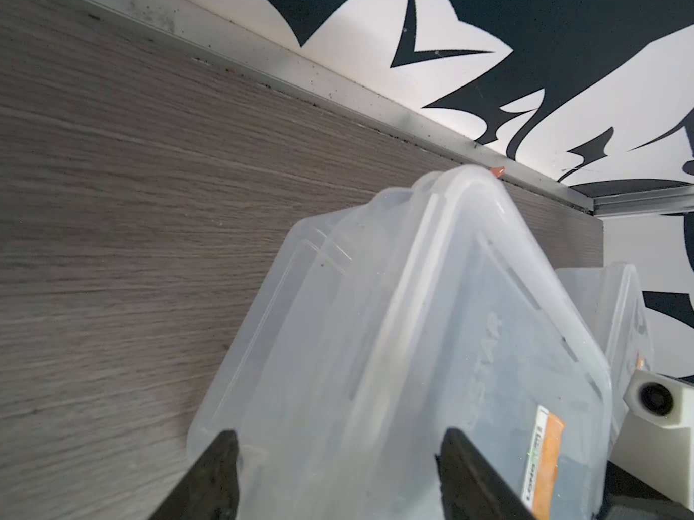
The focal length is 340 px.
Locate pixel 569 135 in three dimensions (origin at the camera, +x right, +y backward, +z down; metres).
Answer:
(0.239, -0.373, -0.126)

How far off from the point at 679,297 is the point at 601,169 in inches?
11.29

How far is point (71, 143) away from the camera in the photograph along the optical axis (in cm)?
12.7

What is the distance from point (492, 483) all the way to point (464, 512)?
0.46 inches

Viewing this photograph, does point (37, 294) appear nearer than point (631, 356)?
Yes

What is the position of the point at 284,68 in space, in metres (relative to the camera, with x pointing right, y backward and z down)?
(-0.038, -0.202, -0.108)

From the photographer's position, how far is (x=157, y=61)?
0.151 m

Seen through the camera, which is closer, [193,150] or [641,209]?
[193,150]

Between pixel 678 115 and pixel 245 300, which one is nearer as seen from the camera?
pixel 245 300

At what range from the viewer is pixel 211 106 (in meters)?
0.166

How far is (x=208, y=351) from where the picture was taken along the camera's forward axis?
0.159m

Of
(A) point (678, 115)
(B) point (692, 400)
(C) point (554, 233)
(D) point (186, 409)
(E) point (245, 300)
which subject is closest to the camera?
(D) point (186, 409)

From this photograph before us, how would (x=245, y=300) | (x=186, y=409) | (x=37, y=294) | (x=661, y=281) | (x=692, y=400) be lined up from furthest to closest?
1. (x=661, y=281)
2. (x=692, y=400)
3. (x=245, y=300)
4. (x=186, y=409)
5. (x=37, y=294)

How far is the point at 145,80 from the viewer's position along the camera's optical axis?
0.147 meters

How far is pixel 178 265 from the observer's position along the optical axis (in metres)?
0.152

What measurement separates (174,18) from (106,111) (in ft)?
0.205

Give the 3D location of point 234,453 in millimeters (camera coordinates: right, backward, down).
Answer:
(-31, -90, 49)

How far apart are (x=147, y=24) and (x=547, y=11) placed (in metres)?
0.222

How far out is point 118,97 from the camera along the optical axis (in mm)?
139

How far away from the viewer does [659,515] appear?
20.4 cm

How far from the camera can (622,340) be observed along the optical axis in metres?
0.352

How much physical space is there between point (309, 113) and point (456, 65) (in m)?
0.121

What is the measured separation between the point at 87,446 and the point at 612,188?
720mm
